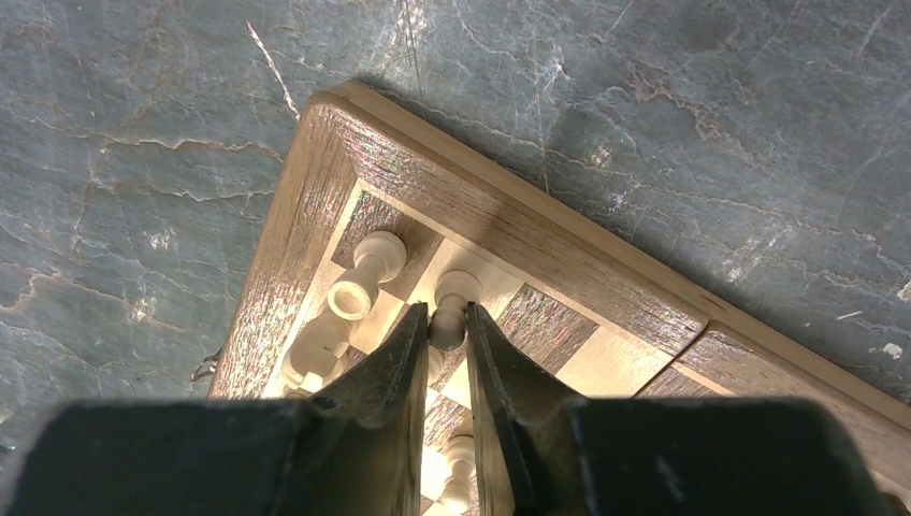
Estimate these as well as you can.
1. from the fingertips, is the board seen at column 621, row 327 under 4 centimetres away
No.
